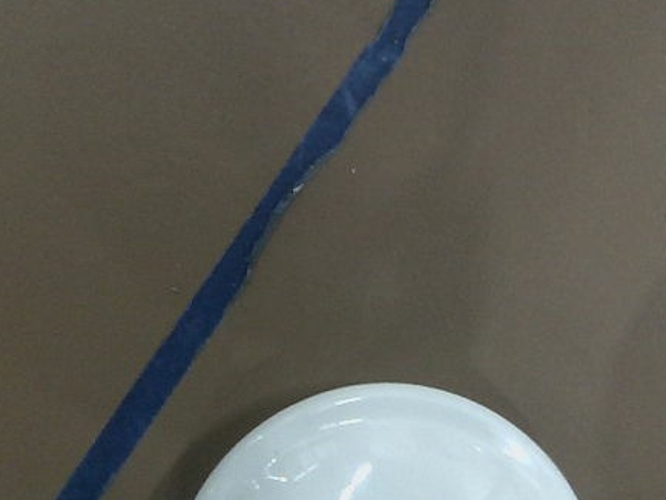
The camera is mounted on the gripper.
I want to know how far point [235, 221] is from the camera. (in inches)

7.6 inches.

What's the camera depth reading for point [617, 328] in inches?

7.6 inches.

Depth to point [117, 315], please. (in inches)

7.6 inches.

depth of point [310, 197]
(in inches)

7.6 inches.

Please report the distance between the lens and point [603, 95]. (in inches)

7.7 inches.

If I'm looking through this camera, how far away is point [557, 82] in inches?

7.7 inches.

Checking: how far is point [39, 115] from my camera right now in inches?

7.7 inches.

